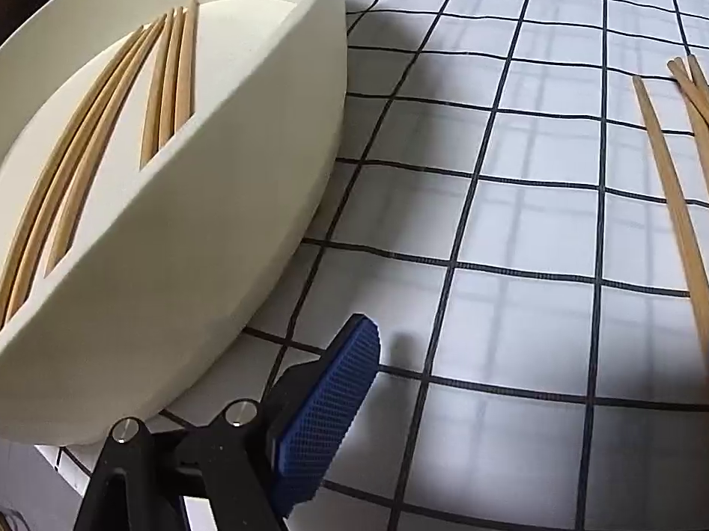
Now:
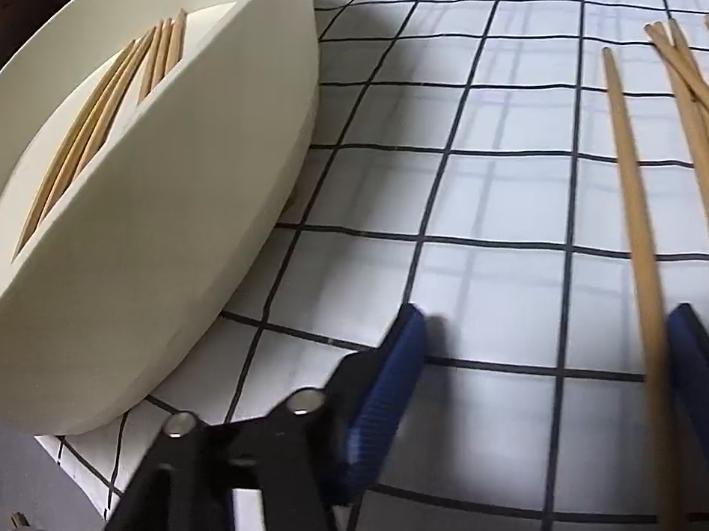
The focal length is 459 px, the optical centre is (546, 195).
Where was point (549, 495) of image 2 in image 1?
[580, 514]
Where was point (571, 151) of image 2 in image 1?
[598, 185]
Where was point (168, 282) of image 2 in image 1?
[200, 303]
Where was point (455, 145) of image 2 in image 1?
[483, 170]
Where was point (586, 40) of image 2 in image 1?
[609, 71]
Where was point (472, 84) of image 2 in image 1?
[499, 107]
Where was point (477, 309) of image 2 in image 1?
[510, 337]
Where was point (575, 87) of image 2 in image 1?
[600, 119]
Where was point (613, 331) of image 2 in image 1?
[638, 362]
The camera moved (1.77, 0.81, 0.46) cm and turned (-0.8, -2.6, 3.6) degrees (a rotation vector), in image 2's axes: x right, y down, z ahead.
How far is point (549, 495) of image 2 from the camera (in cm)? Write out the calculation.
Same point in image 1: (580, 514)
Lens distortion: too large to triangulate
Estimated depth: about 9.4 cm
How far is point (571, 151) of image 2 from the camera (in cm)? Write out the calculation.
Same point in image 1: (598, 185)
Lens distortion: small
Without the rotation = (598, 185) rotated by (0.8, 2.6, -3.6) degrees = (618, 175)
Shift in x = 618 - 571 = 47 px
Pixels from centre = 618 - 546 = 72 px
Depth = (focal length * move right - pixels from centre * move ahead) / shift = (459 * 1.77 - 72 * 0.46) / 47 = (812.43 - 33.12) / 47 = 779.31 / 47 = 16.6 cm
